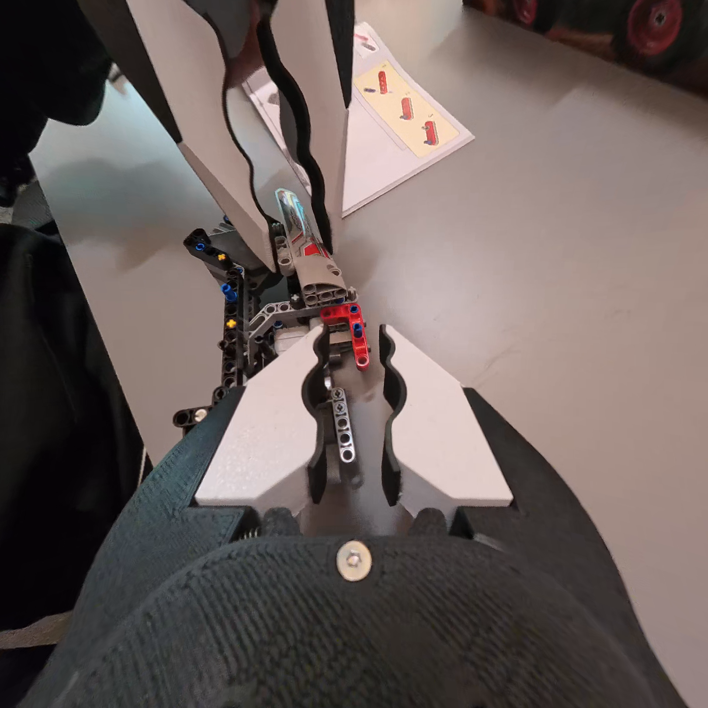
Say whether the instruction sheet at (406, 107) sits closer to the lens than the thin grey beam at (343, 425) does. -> no
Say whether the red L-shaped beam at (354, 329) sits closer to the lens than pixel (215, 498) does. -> no
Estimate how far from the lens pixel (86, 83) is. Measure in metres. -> 0.211
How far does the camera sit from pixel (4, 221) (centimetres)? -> 65.4
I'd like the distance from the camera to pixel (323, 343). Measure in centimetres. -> 12.3
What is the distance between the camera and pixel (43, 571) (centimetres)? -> 22.6
